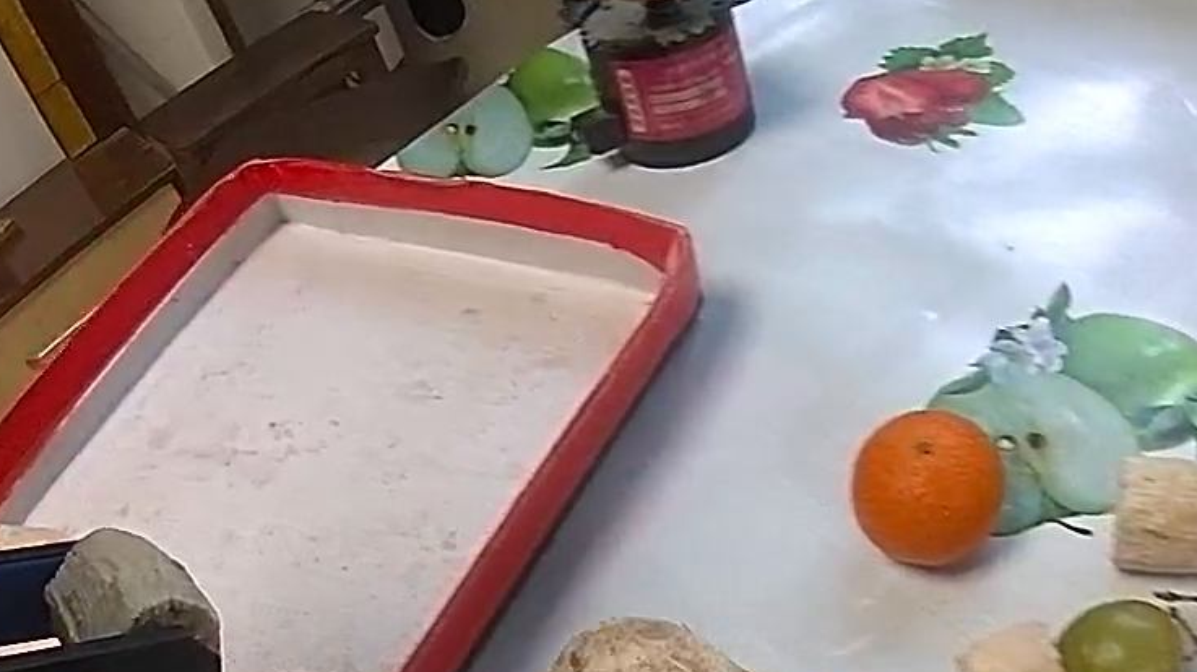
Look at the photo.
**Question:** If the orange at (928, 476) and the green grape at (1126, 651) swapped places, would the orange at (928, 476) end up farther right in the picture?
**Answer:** yes

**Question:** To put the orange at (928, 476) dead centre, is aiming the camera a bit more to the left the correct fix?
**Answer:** no

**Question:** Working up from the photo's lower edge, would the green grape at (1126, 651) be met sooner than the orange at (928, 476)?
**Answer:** yes

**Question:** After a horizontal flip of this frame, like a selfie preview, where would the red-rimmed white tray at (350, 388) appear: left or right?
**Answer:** right

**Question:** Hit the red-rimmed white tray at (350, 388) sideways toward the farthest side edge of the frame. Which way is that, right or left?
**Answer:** right

